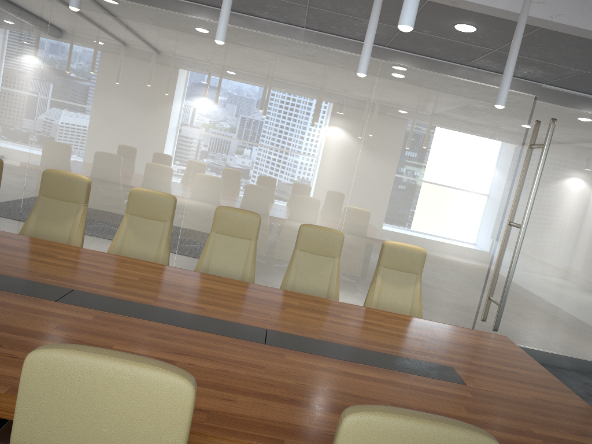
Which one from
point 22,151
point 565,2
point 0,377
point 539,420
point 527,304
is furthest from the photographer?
point 527,304

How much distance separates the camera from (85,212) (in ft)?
15.4

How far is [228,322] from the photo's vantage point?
3.20m

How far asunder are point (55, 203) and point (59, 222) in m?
0.18

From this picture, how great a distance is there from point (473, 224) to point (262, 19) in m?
3.65

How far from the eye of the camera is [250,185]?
6.44 meters

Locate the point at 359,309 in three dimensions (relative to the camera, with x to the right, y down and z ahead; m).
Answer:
(0.51, 0.71, 4.15)

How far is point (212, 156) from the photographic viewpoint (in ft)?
21.0

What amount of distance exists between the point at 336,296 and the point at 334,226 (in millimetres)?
1928

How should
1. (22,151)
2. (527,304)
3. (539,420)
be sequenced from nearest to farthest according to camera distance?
(539,420), (22,151), (527,304)

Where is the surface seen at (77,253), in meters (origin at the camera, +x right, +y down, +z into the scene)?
(-1.69, 0.24, 3.97)

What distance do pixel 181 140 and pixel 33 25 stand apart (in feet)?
7.22

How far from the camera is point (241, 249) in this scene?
4721 mm

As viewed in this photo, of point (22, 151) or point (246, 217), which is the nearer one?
point (246, 217)

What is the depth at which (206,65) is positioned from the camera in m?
6.24

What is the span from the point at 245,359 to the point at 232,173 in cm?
399

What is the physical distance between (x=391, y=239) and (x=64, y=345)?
5567mm

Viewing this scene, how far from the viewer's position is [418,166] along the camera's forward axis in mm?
6448

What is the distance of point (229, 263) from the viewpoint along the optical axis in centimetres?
469

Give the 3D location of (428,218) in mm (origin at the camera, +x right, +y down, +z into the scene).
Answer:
(1692, -41, 6538)

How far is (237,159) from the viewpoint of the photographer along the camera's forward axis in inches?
252

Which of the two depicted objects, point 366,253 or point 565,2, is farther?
point 366,253

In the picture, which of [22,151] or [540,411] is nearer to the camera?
[540,411]
